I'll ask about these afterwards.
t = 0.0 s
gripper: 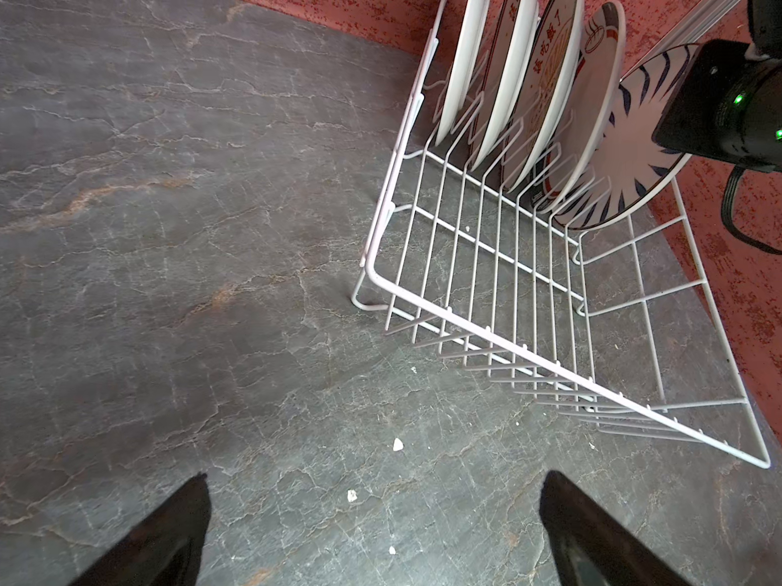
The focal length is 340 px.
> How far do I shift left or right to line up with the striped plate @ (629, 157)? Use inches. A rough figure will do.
right by 11
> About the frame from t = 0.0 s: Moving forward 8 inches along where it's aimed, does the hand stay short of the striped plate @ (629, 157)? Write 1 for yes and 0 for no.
1
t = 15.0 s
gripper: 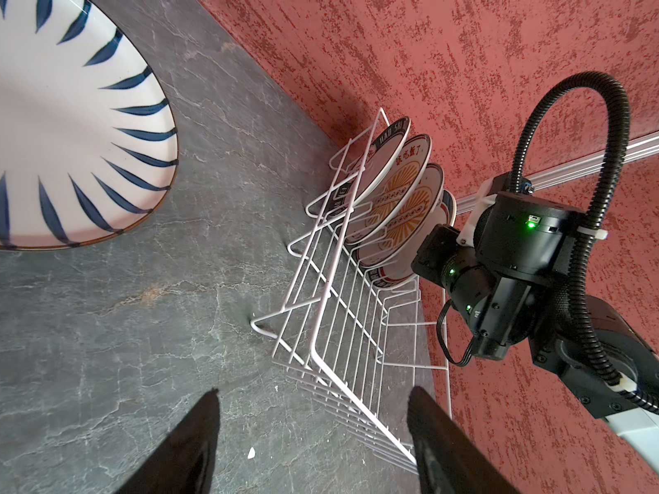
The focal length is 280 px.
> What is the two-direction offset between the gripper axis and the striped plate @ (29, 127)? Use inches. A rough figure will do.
left by 7 and up by 3
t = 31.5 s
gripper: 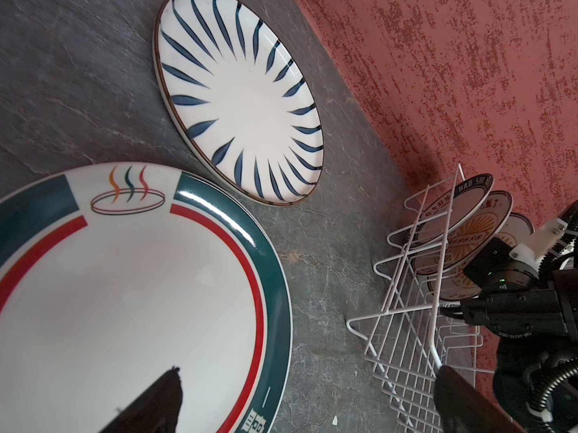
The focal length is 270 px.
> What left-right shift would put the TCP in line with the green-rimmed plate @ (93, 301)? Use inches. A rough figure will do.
left by 4
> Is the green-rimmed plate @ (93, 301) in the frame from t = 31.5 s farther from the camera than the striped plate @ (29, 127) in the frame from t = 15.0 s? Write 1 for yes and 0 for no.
0
